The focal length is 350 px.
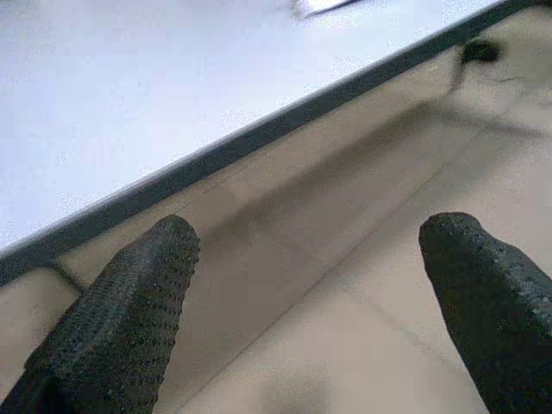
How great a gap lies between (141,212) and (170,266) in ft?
0.358

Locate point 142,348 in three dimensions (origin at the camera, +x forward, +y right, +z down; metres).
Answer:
(0.067, -0.026, 0.027)

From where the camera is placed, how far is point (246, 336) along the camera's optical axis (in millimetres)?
862

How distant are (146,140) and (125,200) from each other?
1.91 inches

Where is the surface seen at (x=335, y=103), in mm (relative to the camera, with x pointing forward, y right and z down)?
(222, 36, -66)

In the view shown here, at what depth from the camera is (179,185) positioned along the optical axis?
188 mm

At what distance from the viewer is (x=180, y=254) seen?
0.090 m

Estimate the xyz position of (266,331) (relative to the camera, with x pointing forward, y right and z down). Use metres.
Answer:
(0.862, -0.029, 0.303)

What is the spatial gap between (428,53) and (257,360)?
29.58 inches

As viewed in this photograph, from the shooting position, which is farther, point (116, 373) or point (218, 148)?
point (218, 148)

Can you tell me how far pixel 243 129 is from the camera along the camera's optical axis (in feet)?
0.664

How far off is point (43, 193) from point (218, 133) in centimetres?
9.8

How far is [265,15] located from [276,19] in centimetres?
1.7

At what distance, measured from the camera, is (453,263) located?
0.083 meters

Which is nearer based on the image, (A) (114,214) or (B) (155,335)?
(B) (155,335)

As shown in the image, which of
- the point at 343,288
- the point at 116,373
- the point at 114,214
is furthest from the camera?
the point at 343,288

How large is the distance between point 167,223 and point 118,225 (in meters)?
0.100

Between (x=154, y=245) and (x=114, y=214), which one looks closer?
(x=154, y=245)

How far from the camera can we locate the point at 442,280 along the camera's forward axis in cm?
8.9

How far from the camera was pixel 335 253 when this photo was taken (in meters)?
0.991

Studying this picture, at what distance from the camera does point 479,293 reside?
0.072 metres

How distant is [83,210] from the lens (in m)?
0.173

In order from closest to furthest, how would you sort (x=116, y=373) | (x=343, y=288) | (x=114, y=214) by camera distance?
(x=116, y=373)
(x=114, y=214)
(x=343, y=288)
